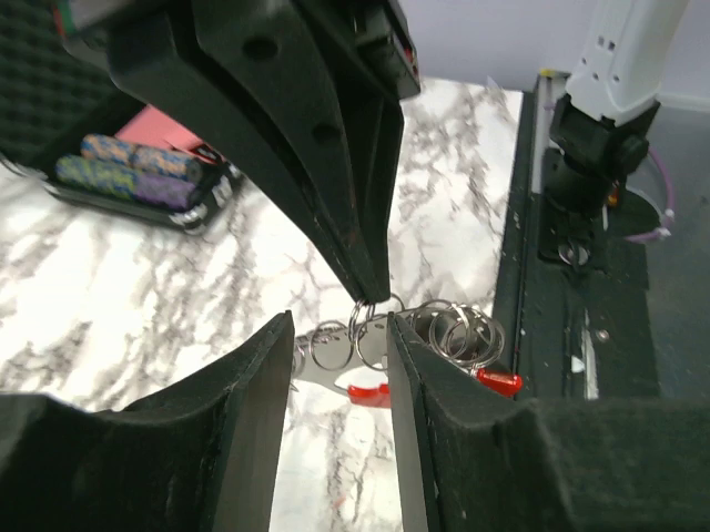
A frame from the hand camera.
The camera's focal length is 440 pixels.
[request] Estimate depth: the spot at pixel (217, 33). [inches]
[reply] 3.6
[request] Which is farther away in this picture, the spot at pixel (402, 378) or the spot at pixel (205, 185)?
[reply] spot at pixel (205, 185)
[request] So how far away from us is the spot at pixel (113, 151) in this picture, in inches?
[reply] 20.4
[request] What's the camera depth reading for the spot at pixel (353, 339), in inches?
[reply] 7.3
[request] What depth would a depth sensor at the camera report for the spot at pixel (640, 64), in inches?
[reply] 13.7
[request] Please report the distance between the lens and the spot at pixel (287, 146). [inches]
[reply] 5.3
